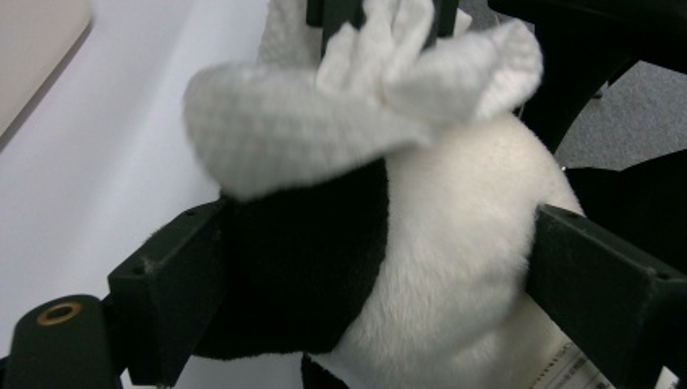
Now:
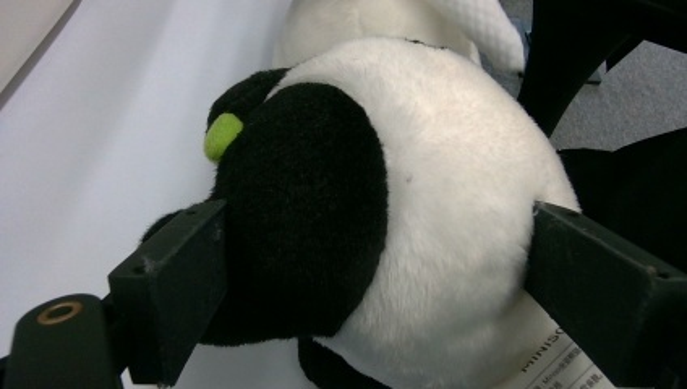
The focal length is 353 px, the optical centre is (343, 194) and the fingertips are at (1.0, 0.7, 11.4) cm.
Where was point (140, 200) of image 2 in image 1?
[151, 214]
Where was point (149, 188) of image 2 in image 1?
[161, 203]
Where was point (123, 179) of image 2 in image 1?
[135, 194]
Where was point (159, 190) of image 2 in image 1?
[172, 206]
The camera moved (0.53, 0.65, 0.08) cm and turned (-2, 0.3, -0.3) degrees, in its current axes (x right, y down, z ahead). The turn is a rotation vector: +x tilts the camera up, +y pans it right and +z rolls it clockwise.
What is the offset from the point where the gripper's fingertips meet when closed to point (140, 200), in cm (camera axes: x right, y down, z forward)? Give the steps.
Same point in image 1: (151, 214)
Lens distortion: small
Without the rotation = (151, 214) rotated by (2, -0.3, 0.3) degrees = (149, 201)
Disparity in x = 149 - 140 = 9 px, too small to triangulate
Depth by eye ≈ 23.3 cm
Right of the camera ≈ -13.6 cm
Down from the camera ≈ 0.4 cm
From the fingertips = (right, down, depth) - fingertips = (-13.6, 0.4, 23.3) - (1.0, 0.7, 11.4) = (-14.6, -0.3, 11.9) cm
If I closed now, would that point be between the fingertips? no
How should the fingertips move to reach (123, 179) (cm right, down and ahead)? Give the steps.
Same point in image 1: (135, 194)
Lens distortion: small
Without the rotation = (135, 194) rotated by (2, -0.3, 0.3) degrees = (132, 181)
Disparity in x = 132 - 123 = 9 px, too small to triangulate
Depth by eye ≈ 23.9 cm
Right of the camera = (x - centre x) × depth / focal length = (123 - 343) × 23.9 / 353 = -14.9 cm
Down from the camera = (y - centre y) × depth / focal length = (179 - 194) × 23.9 / 353 = -1.0 cm
From the fingertips = (right, down, depth) - fingertips = (-14.9, -1.0, 23.9) - (1.0, 0.7, 11.4) = (-15.9, -1.7, 12.5) cm
If I closed now, would that point be between the fingertips? no
